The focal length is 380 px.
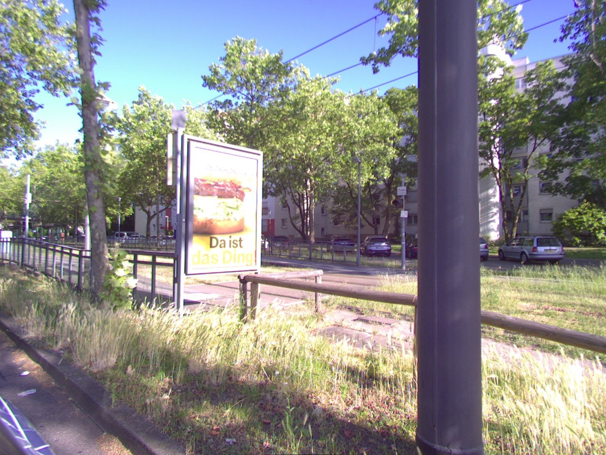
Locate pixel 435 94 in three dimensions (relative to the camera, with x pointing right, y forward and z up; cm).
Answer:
(72, 204, 70)

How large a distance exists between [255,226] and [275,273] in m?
1.25

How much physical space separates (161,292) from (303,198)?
122 feet

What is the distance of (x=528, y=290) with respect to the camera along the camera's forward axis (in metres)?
9.15

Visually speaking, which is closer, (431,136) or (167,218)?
(431,136)

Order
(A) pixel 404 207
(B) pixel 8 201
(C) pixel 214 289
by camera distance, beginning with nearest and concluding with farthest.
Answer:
(C) pixel 214 289 → (A) pixel 404 207 → (B) pixel 8 201

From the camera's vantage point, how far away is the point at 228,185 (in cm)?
584

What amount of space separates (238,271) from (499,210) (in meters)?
37.3

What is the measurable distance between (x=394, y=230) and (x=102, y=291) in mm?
41607

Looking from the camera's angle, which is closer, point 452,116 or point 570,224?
point 452,116

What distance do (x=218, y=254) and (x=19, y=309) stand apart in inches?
163

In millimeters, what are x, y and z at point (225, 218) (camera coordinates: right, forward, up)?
(-1183, 5804, 136)

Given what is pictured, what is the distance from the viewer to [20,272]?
11618mm

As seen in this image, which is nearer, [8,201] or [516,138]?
[516,138]

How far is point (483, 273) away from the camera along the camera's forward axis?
1315cm

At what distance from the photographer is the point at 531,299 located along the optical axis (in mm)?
7644

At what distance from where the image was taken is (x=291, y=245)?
19441 mm

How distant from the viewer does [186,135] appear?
212 inches

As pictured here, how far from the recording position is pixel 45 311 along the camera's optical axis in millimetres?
6706

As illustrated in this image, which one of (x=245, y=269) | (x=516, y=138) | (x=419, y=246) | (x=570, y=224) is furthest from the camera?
(x=570, y=224)

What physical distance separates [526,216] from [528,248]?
72.9 feet

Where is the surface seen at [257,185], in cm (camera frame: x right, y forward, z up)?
(-75, 624, 66)

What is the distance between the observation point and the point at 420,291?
8554mm
